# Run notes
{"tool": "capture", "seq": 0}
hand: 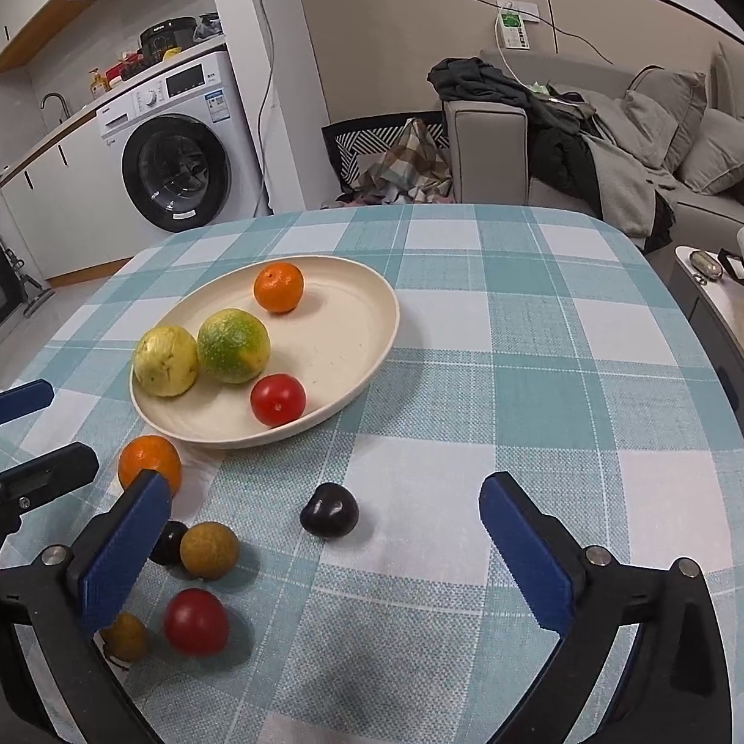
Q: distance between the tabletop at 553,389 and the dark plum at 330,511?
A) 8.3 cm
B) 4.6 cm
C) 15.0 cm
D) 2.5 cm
C
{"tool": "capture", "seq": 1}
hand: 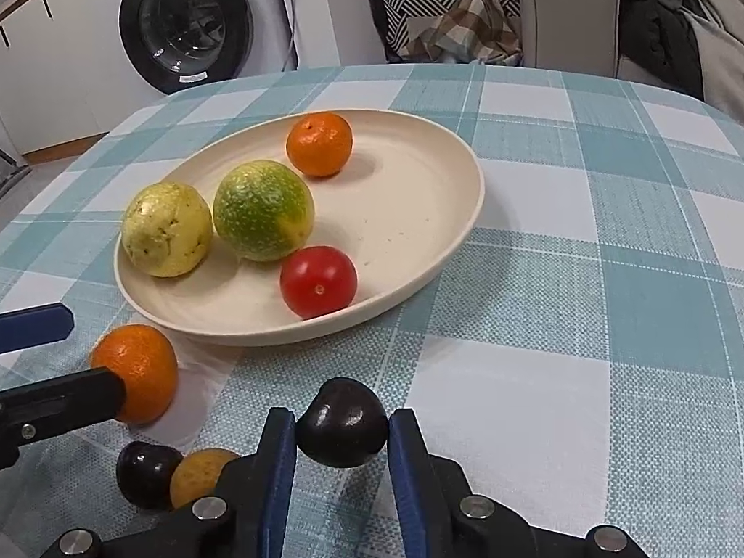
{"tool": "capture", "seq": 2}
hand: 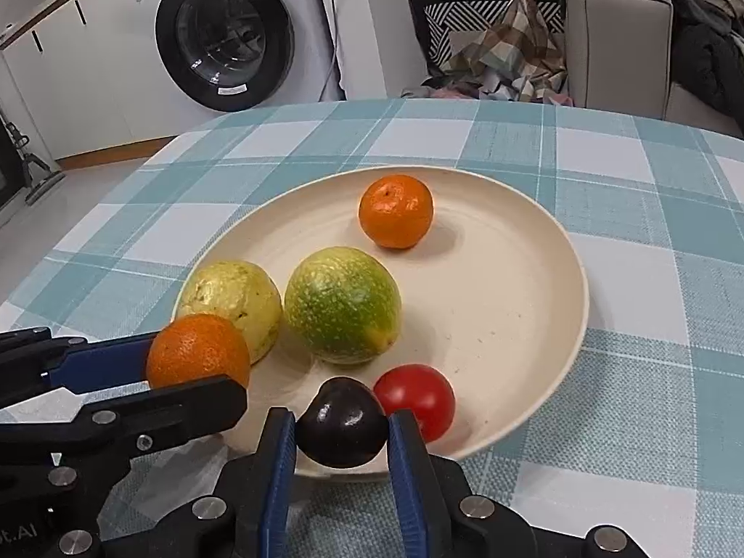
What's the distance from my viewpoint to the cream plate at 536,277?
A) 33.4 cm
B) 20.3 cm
B
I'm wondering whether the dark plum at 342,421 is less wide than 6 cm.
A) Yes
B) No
A
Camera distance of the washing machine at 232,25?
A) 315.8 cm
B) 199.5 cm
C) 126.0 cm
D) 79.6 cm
C
